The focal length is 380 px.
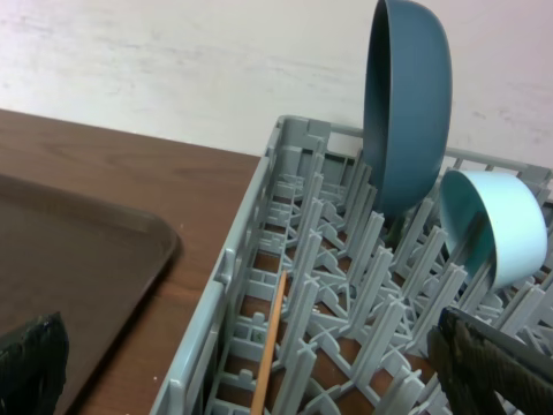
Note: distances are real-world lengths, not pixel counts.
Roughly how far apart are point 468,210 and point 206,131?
1.274 feet

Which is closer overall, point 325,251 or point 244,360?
point 244,360

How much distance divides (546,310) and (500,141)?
0.993ft

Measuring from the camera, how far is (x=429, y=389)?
0.274 meters

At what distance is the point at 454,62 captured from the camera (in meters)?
0.547

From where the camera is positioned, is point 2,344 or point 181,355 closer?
point 2,344

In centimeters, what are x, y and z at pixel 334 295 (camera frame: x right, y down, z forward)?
(5.0, 7.7, 33.4)

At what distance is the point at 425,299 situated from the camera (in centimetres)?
36.5

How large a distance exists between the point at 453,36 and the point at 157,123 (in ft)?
1.479

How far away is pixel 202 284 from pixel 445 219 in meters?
0.256

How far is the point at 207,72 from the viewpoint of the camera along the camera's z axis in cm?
55.1

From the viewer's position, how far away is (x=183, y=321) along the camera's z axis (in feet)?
1.001

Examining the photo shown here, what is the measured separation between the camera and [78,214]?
392 millimetres

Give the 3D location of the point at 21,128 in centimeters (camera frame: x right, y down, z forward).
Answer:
(-40.3, -12.5, 55.2)

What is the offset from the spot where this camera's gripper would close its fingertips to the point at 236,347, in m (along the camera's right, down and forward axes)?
(-0.021, 0.070, 0.183)

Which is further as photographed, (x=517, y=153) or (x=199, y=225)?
(x=517, y=153)

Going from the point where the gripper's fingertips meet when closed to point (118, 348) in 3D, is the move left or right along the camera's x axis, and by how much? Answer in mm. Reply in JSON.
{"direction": "left", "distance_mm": 110}

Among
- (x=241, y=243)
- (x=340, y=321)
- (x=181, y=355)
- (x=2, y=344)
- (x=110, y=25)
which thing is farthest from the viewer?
(x=110, y=25)

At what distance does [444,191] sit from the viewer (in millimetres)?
394

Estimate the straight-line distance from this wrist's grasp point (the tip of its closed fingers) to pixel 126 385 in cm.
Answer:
20.0

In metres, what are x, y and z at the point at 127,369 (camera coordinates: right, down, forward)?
(-0.107, 0.116, 0.258)

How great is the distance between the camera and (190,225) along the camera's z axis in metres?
0.423

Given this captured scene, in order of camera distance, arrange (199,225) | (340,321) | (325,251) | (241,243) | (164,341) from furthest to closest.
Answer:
(199,225) → (325,251) → (340,321) → (164,341) → (241,243)

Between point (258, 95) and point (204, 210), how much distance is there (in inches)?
8.46

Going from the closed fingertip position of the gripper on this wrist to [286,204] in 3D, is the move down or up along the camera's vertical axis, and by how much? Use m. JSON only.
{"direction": "up", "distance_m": 0.038}

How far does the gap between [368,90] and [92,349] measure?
0.381 meters

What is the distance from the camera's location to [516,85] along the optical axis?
0.560 m
